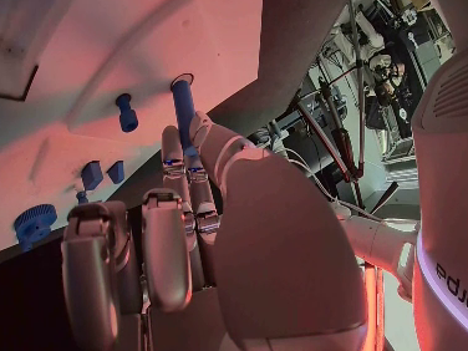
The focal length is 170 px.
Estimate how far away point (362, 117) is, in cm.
48.5
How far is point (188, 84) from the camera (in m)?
0.129
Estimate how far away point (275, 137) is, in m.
1.227
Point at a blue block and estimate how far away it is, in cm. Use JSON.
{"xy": [91, 174], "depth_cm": 13.0}
